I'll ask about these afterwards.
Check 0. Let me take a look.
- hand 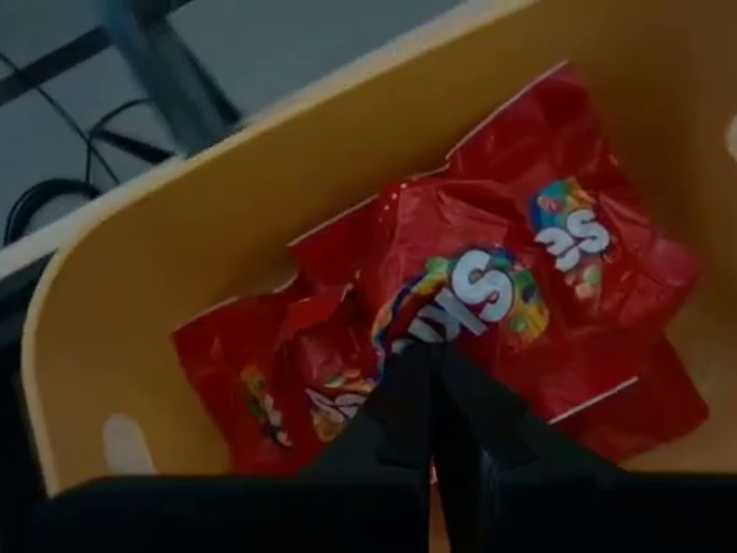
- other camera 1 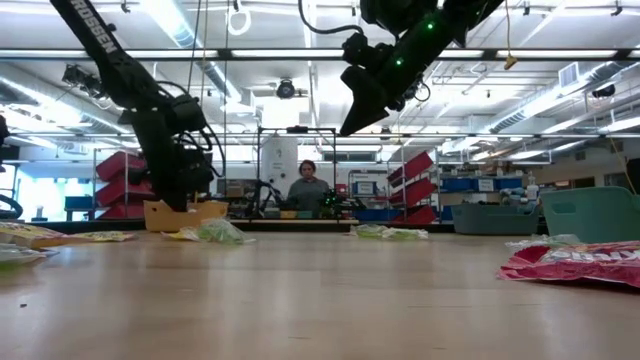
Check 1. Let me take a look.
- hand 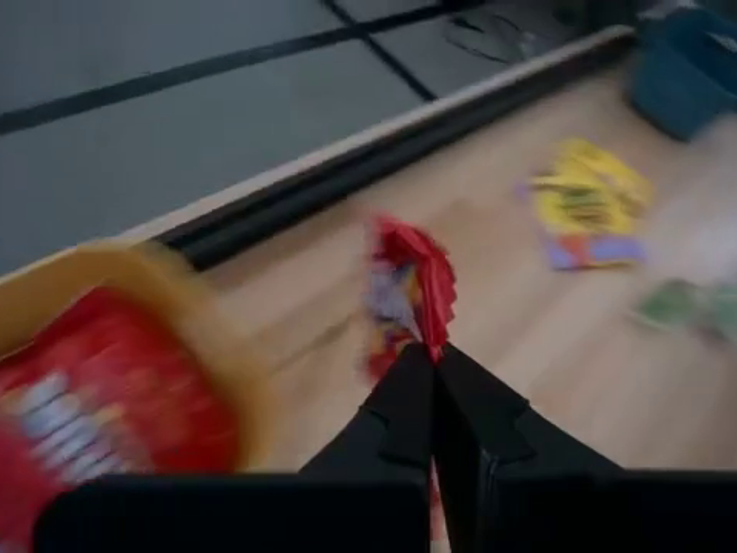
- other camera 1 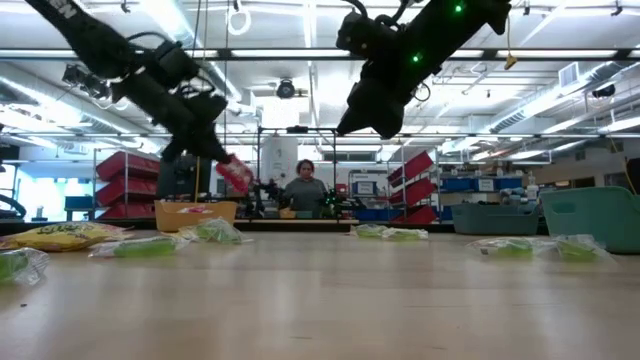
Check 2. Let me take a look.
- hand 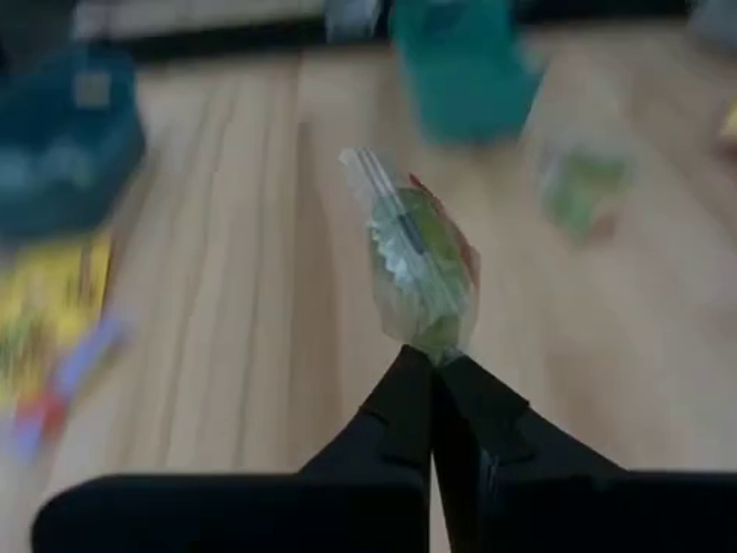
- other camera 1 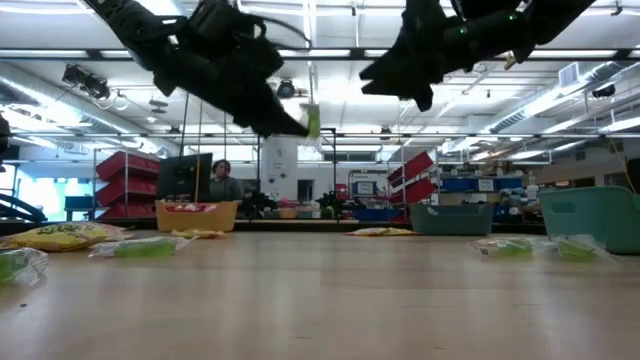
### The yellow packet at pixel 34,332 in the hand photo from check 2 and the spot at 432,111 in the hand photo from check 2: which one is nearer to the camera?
the yellow packet at pixel 34,332 in the hand photo from check 2

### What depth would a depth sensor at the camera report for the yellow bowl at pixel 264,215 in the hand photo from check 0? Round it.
5 inches

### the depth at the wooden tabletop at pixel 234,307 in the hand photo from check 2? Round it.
12 inches

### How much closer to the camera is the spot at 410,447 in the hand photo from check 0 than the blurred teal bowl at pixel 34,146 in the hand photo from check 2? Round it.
13 inches

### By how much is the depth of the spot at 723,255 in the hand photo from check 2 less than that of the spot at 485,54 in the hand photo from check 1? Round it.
69 inches

